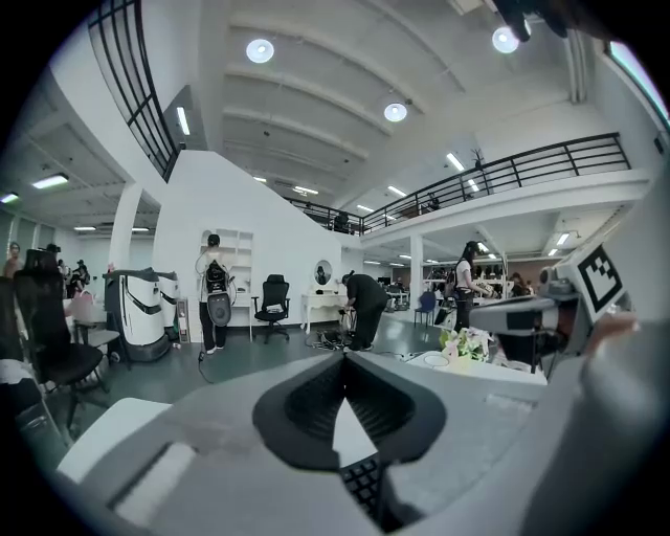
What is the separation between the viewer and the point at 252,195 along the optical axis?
2.72 metres

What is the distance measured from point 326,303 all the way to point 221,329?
73.70 inches

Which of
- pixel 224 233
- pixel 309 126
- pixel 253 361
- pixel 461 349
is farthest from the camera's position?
pixel 309 126

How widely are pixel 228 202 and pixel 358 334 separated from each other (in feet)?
10.66

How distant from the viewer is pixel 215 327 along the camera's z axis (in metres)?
1.83

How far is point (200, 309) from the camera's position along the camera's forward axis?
1694 mm

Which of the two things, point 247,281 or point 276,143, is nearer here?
point 247,281

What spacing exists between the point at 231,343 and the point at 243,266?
1338 mm

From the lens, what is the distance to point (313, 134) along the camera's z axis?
13.567 feet

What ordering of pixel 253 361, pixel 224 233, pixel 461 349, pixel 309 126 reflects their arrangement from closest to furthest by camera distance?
pixel 461 349, pixel 253 361, pixel 224 233, pixel 309 126

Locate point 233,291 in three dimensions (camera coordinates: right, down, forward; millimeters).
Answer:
(-1873, 352, 2501)

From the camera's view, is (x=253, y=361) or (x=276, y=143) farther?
(x=276, y=143)

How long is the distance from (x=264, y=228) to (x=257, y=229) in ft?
0.47

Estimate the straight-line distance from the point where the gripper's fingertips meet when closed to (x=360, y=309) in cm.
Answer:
213.2

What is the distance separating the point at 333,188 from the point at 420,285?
603.1cm

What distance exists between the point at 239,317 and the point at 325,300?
168.3cm

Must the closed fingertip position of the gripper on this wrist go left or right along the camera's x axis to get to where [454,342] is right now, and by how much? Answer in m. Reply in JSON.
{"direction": "right", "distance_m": 0.407}

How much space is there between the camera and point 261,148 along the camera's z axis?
4500mm

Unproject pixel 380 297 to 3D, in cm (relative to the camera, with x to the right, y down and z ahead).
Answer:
(57.7, 36.5, 215.2)

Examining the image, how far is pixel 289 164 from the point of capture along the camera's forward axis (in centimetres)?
549.1

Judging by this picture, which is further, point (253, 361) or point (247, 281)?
point (247, 281)

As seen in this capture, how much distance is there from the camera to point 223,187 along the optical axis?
7.919 feet

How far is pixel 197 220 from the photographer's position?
218.9cm

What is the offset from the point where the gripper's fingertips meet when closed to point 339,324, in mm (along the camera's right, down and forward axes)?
(3, 1143, 3397)

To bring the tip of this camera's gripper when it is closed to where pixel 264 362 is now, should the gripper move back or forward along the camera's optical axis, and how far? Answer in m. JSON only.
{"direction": "forward", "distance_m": 1.621}

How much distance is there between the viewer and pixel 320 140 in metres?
4.49

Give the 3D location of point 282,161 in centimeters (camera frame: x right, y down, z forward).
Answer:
(-224.3, -433.9, 527.7)
